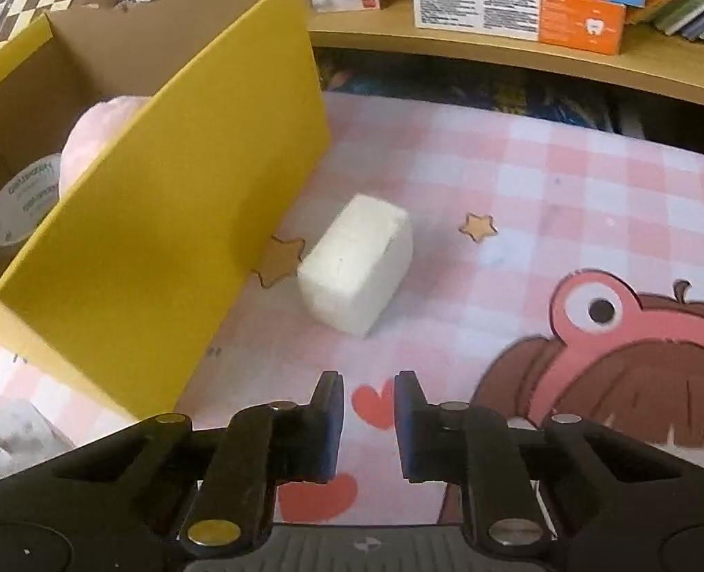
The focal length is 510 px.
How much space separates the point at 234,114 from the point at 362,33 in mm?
163

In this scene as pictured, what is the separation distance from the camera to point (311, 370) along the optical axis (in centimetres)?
23.4

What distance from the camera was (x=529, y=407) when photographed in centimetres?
20.7

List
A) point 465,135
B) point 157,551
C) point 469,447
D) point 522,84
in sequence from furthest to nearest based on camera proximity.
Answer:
1. point 522,84
2. point 465,135
3. point 469,447
4. point 157,551

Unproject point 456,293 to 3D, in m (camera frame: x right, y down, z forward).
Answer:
(0.051, 0.004, 0.246)

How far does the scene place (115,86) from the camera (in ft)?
1.140

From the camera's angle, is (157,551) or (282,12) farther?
(282,12)

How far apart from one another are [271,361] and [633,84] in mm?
281

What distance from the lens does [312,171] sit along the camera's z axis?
312 mm

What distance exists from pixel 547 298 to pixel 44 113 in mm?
385

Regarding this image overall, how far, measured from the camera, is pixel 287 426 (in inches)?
3.88

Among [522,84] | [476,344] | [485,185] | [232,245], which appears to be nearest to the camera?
[476,344]

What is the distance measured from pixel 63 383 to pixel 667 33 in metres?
0.458

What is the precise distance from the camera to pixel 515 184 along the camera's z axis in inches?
11.08

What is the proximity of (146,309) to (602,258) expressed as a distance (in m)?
0.220

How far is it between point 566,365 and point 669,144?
0.293 meters

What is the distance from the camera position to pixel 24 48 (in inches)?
11.92

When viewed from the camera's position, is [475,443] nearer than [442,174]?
Yes

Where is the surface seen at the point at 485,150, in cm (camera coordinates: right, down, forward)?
(8.2, -8.3, 30.2)

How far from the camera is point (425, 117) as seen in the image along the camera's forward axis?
1.076 ft

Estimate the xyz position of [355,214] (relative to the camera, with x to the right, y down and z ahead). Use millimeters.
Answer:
(1, -32, 229)

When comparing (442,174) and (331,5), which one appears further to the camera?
(331,5)

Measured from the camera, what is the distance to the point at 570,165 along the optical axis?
284 mm
